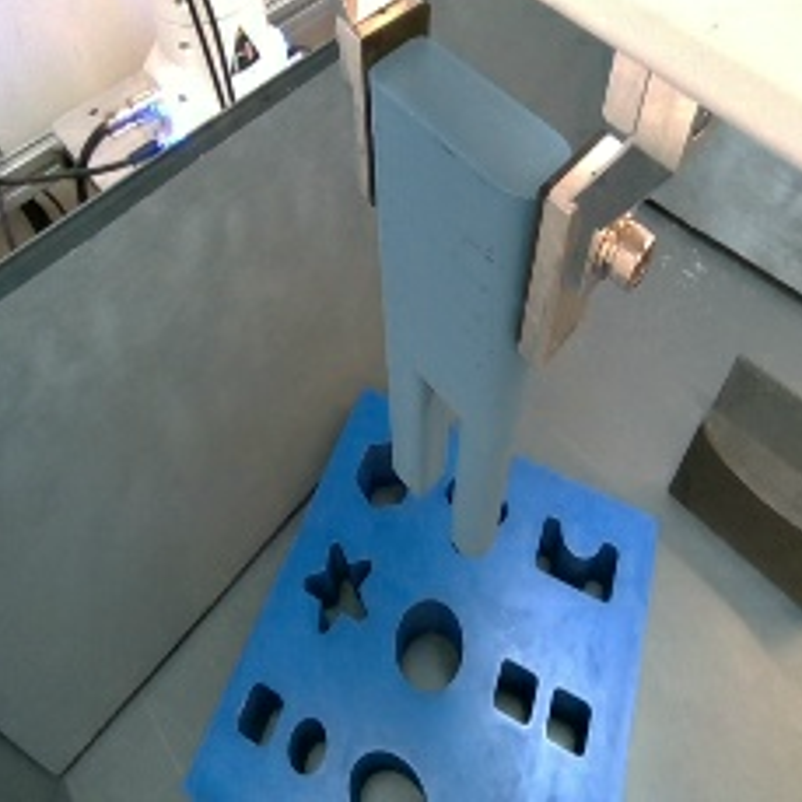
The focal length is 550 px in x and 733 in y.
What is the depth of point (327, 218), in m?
0.452
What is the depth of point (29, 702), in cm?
34.3
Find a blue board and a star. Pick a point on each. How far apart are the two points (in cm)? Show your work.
Blue board: pixel (544, 628), depth ≈ 34.5 cm
Star: pixel (337, 590), depth ≈ 39.8 cm
Gap across the image ≈ 13.9 cm
Depth gap = 39.8 − 34.5 = 5.3 cm
Straight-line distance = √(gap across the image² + depth gap²) = √(13.9² + 5.3²) = 14.9 cm
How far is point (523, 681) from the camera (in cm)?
34.5
